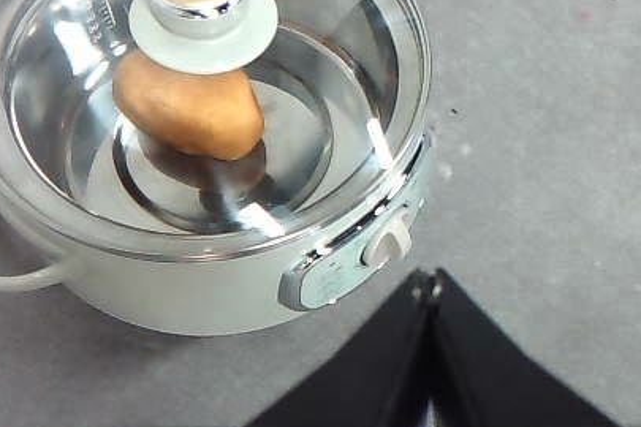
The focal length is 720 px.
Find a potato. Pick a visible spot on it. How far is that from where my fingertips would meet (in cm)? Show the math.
Where the fingertips would meet: at (427, 293), depth: about 13.3 cm
Potato: at (190, 106), depth: about 40.2 cm
Forward = object depth - fingertip depth = 40.2 - 13.3 = 26.9 cm
Right of the fingertips: about -13.2 cm
Down from the fingertips: about -5.0 cm
Total distance = sqrt(forward^2 + right^2 + down^2) = sqrt(26.9^2 + (-13.2)^2 + (-5.0)^2) = 30.4 cm
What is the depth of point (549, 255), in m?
0.505
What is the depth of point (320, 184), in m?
0.480
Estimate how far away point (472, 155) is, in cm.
53.7
